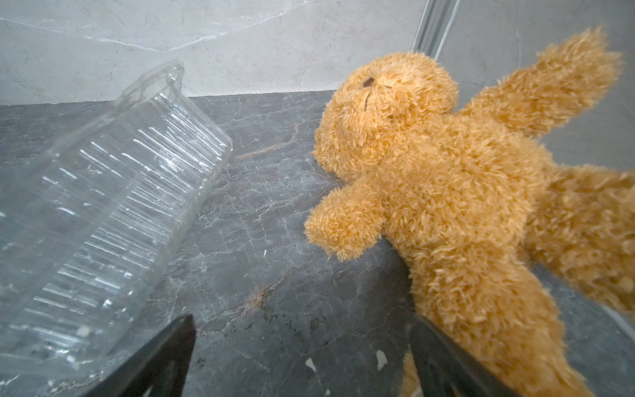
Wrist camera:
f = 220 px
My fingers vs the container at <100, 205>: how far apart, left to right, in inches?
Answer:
Close to 8.2 in to the left.
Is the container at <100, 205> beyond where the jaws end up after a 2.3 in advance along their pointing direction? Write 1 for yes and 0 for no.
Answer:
1
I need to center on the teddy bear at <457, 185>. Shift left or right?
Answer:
It's right for the teddy bear at <457, 185>.
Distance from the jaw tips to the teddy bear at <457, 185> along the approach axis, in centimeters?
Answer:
7.0 cm along the approach axis.
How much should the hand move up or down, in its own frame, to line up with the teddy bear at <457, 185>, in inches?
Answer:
Move 1.2 in up.
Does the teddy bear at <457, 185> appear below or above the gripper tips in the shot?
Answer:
In the shot, the teddy bear at <457, 185> is above the gripper tips.
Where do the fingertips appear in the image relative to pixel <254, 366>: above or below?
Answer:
The fingertips appear above pixel <254, 366> in the image.
